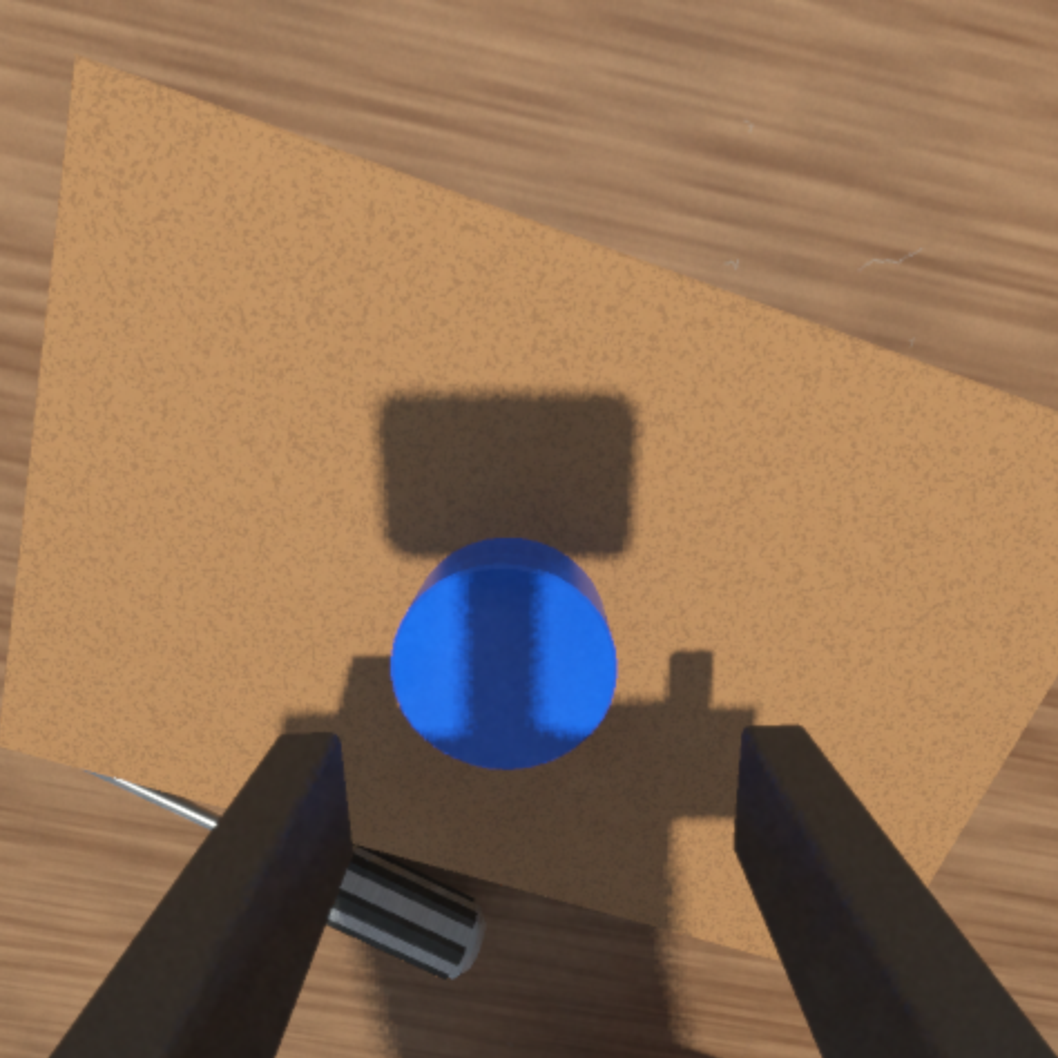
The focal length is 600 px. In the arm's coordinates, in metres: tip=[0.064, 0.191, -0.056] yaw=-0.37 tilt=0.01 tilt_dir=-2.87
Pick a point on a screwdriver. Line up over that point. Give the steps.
Screwdriver: pixel (380, 900)
Where the gripper would land: (541, 708)
Offset right in the image ≈ -0.047 m
Offset up in the image ≈ -0.080 m
Image right, in the arm's axes = (cos(yaw), sin(yaw)) = (cos(-0.37), sin(-0.37)) = (0.932, -0.362)
Image up, in the arm's axes = (-sin(yaw), cos(yaw)) = (0.362, 0.932)
Move = offset right × image right + offset up × image up = -0.047 × (0.932, -0.362) + (-0.080) × (0.362, 0.932) = (-0.073, -0.058) m
Goal = tip + move = (0.064, 0.191) + (-0.073, -0.058) = (-0.009, 0.133) m
Length of the move = √((-0.073)² + (-0.058)²) = 0.093 m
Lined up to begin with (within 0.02 m)? 0.093 ≥ 0.02, so no
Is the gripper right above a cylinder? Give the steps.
Cylinder: pixel (505, 655)
Where the gripper would land: (541, 708)
Offset right in the image ≈ -0.007 m
Offset up in the image ≈ 0.012 m
Image right, in the arm's axes = (cos(yaw), sin(yaw)) = (cos(-0.37), sin(-0.37)) = (0.932, -0.362)
Image up, in the arm's axes = (-sin(yaw), cos(yaw)) = (0.362, 0.932)
Move = offset right × image right + offset up × image up = -0.007 × (0.932, -0.362) + 0.012 × (0.362, 0.932) = (-0.002, 0.014) m
Goal = tip + move = (0.064, 0.191) + (-0.002, 0.014) = (0.062, 0.205) m
Length of the move = √((-0.002)² + 0.014²) = 0.014 m
Lined up (within 0.02 m)? 0.014 < 0.02, so yes
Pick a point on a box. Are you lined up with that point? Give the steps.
Box: pixel (568, 407)
Where the gripper would land: (541, 708)
Offset right in the image ≈ 0.006 m
Offset up in the image ≈ 0.058 m
Image right, in the arm's axes = (cos(yaw), sin(yaw)) = (cos(-0.37), sin(-0.37)) = (0.932, -0.362)
Image up, in the arm's axes = (-sin(yaw), cos(yaw)) = (0.362, 0.932)
Move = offset right × image right + offset up × image up = 0.006 × (0.932, -0.362) + 0.058 × (0.362, 0.932) = (0.027, 0.052) m
Goal = tip + move = (0.064, 0.191) + (0.027, 0.052) = (0.091, 0.243) m
Length of the move = √(0.027² + 0.052²) = 0.059 m
Lined up (within 0.02 m)? 0.059 ≥ 0.02, so no
